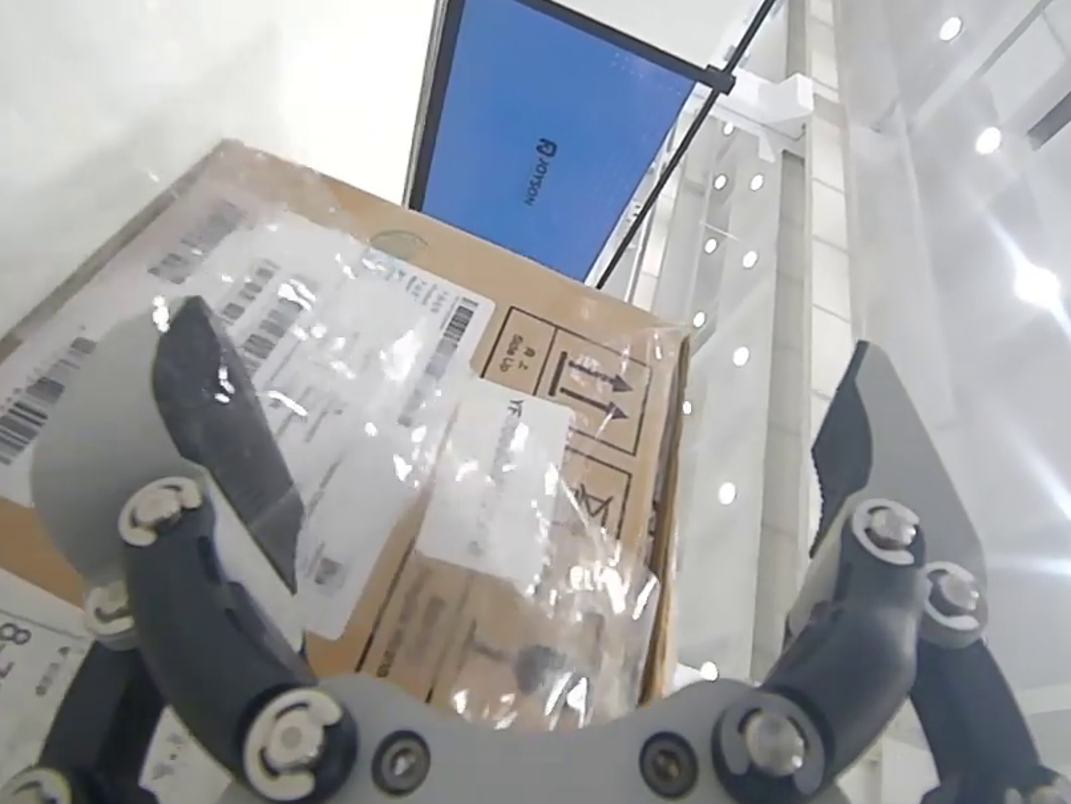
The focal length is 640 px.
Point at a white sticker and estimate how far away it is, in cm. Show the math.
Position in the image: (500, 464)
Endpoints: (474, 569), (525, 394)
Size in the image = √((525 − 474)² + (569 − 394)²) = 182 px
Physical size ≈ 4.8 cm
Distance from the camera = focal length × physical size / size in the image = 640 × 4.8 / 182 = 16.9 cm
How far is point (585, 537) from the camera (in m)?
0.155
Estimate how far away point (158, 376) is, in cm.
8.8
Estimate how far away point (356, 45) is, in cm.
27.4
